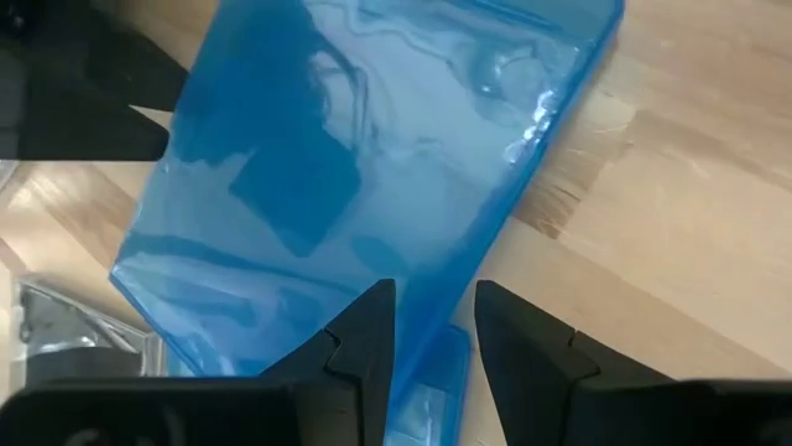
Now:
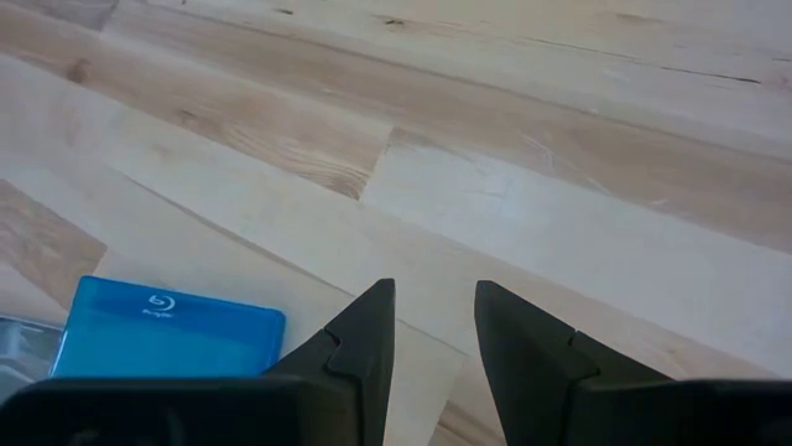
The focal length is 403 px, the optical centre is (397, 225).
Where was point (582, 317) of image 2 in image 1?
out of view
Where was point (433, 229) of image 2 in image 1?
[700, 317]
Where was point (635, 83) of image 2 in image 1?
out of view
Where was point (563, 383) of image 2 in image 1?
on the gripper
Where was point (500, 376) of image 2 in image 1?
on the gripper
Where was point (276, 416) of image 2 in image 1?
on the gripper
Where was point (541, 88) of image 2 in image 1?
out of view
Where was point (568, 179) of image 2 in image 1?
out of view
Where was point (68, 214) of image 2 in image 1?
[124, 184]
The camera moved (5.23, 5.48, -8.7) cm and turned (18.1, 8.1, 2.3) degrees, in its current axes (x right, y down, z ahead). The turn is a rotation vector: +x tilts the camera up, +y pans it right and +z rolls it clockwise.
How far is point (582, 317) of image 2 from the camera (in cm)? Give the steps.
Same point in image 1: out of view, so can't triangulate
Depth ≈ 16.7 cm
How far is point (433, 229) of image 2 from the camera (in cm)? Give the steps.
Same point in image 1: (700, 317)
Lens distortion: small
With the camera's turn undone = (700, 317) rotated by (-18.1, -8.1, -2.3) degrees = (654, 437)
Disparity in x = 654 − 433 = 221 px
Pixels from centre = 654 − 397 = 257 px
Depth = (focal length × move right − pixels from centre × move ahead) ÷ disparity = (403 × 5.23 − 257 × (-8.7)) ÷ 221 = (2107.69 − (-2235.9)) ÷ 221 = 4343.59 ÷ 221 = 19.7 cm
